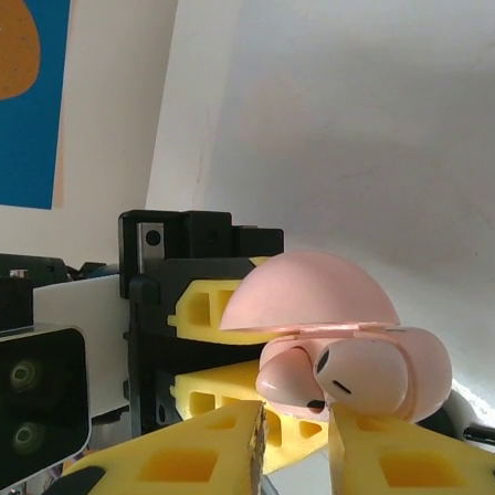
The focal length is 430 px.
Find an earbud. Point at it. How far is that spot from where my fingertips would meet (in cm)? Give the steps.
Where the fingertips would meet: pixel (296, 420), depth ≈ 9.4 cm
Earbud: pixel (362, 372), depth ≈ 8.4 cm
Forward = object depth − fingertip depth = 8.4 − 9.4 = -1.0 cm
Right of the fingertips ≈ 1.3 cm
Down from the fingertips ≈ -1.3 cm
Distance = √(forward² + right² + down²) = √((-1.0)² + 1.3² + (-1.3)²) = 2.1 cm
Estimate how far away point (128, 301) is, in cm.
17.1
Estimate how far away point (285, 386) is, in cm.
10.0
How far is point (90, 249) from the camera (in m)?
0.73
